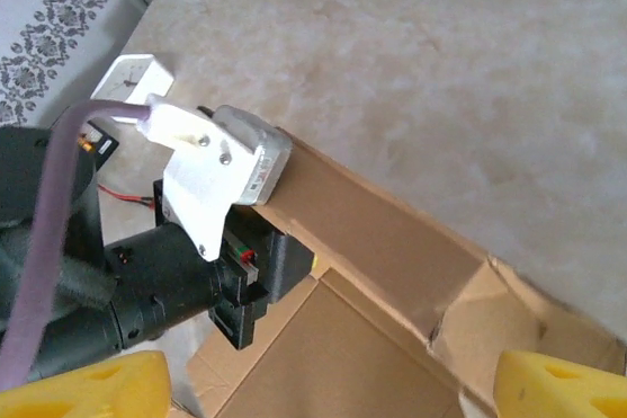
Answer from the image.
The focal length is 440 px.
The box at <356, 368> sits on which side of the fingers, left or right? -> right
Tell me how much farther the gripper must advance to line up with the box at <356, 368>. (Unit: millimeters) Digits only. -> 179
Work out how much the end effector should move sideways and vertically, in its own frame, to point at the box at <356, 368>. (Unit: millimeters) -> 20 right, 185 down
